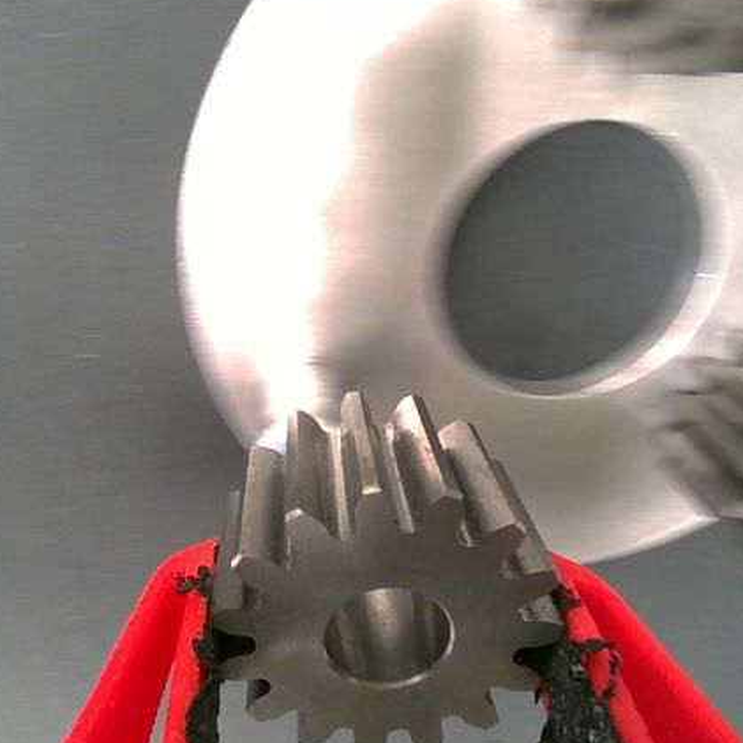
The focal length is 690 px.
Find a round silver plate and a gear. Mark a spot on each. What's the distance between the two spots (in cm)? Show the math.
Round silver plate: at (366, 92), depth ≈ 11.1 cm
Gear: at (387, 574), depth ≈ 7.7 cm
Offset in the image plane ≈ 7.0 cm
Depth offset = 11.1 - 7.7 = 3.4 cm
Distance = √(offset in the image plane² + depth offset²) = √(7.0² + 3.4²) = 7.8 cm
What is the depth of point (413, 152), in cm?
11.6
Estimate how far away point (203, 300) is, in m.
0.127
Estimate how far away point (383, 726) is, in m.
0.087
